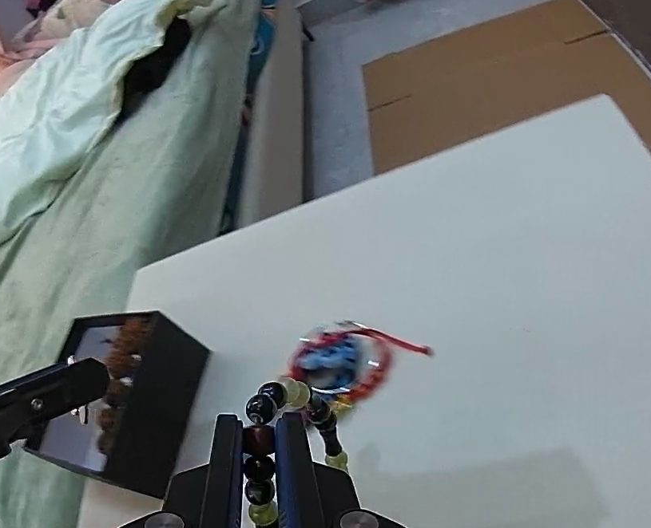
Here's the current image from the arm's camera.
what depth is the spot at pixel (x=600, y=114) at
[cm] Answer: 29.4 cm.
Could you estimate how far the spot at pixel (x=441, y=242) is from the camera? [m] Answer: 0.305 m.
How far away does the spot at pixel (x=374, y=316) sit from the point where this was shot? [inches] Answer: 11.7 in.
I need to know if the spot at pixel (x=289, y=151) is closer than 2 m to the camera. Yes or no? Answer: Yes.
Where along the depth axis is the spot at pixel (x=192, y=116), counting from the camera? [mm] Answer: 685 mm.
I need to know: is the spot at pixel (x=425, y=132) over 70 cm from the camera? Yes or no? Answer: Yes.
